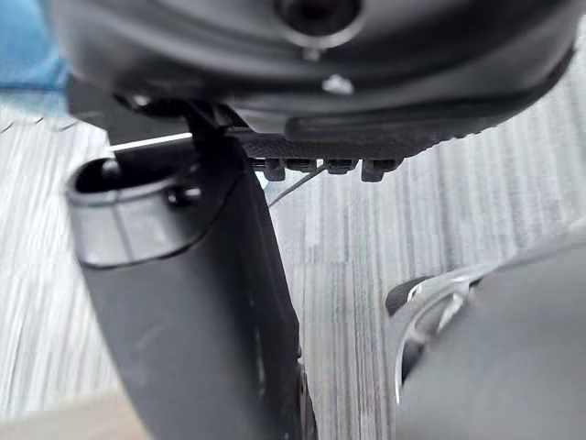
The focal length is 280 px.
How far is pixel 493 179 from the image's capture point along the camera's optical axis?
531 millimetres

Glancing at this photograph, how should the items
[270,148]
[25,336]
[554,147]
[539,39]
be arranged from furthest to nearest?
[25,336] > [554,147] > [270,148] > [539,39]

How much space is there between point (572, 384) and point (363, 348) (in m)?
0.488

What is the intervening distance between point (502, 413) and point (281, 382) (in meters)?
0.148

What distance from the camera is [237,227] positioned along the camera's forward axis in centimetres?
5.5

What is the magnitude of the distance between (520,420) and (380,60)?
17.7 centimetres

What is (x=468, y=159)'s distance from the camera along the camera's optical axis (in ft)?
1.822

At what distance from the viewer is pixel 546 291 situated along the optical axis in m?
0.170

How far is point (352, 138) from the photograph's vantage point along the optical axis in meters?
0.062

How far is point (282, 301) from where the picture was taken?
0.073 meters

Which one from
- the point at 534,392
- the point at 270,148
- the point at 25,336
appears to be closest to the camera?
the point at 270,148

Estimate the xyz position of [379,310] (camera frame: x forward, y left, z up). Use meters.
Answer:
(0.575, -0.170, -0.174)

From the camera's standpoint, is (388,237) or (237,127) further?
(388,237)

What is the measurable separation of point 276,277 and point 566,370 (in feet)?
0.515

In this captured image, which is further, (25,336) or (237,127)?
(25,336)

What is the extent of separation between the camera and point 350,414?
0.564 m

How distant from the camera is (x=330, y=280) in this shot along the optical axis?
0.630 m

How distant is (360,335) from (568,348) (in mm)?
478

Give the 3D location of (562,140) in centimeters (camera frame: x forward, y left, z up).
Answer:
(49.7, -48.6, 15.9)

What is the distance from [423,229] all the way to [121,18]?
1.972 ft

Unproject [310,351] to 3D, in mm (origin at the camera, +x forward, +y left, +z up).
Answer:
(620, -29, -280)

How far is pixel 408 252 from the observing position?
571mm

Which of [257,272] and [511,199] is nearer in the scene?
[257,272]
